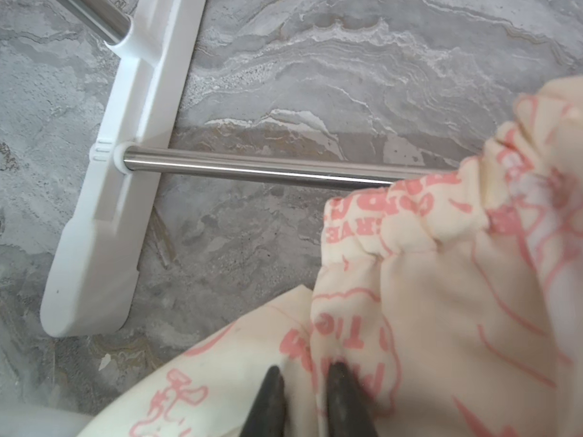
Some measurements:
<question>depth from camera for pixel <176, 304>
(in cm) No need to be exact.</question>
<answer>23cm</answer>
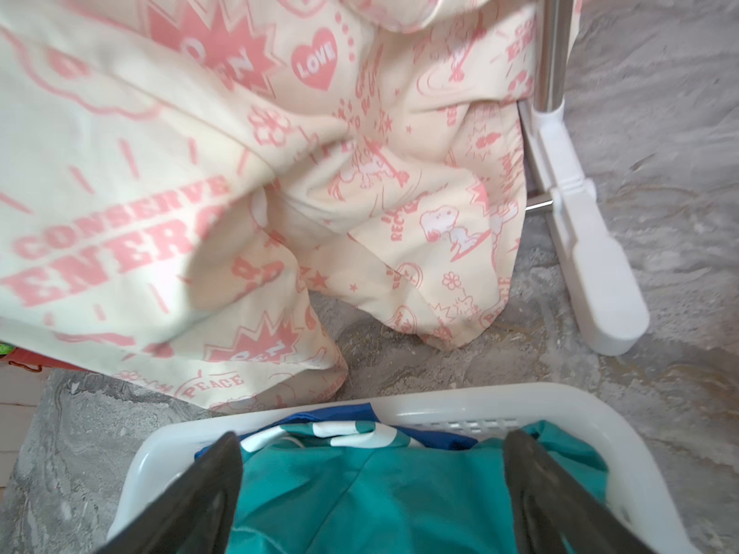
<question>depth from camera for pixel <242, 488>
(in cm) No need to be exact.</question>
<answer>16cm</answer>
